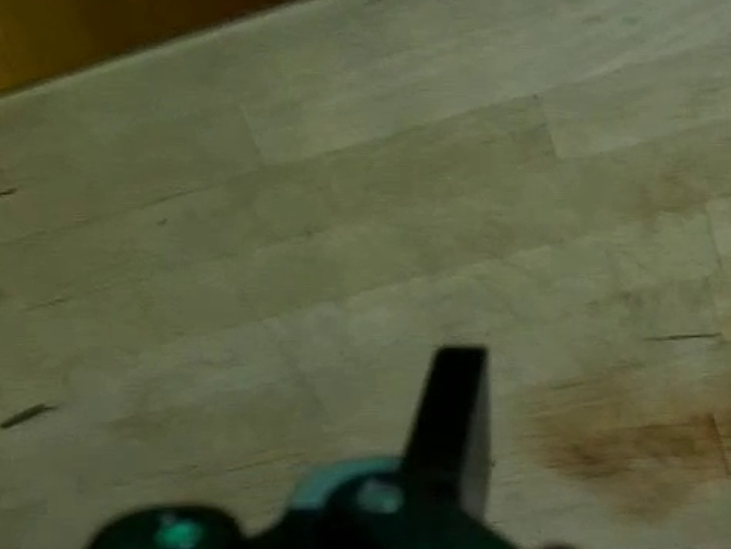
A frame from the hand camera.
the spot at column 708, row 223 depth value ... 33.0 centimetres.
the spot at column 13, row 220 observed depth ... 39.9 centimetres.
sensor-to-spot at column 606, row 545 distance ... 37.9 centimetres.
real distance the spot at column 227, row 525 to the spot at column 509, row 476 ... 27.5 centimetres.
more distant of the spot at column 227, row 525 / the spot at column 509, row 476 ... The spot at column 509, row 476.
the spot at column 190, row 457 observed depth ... 41.3 centimetres.
